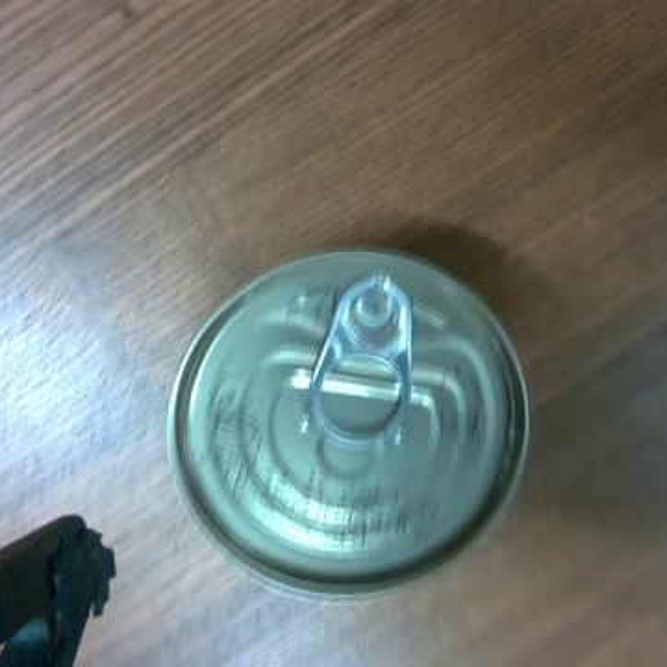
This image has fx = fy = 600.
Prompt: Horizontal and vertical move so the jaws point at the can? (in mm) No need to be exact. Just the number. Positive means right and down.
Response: -9, -3

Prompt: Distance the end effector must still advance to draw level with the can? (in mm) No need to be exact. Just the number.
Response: 36

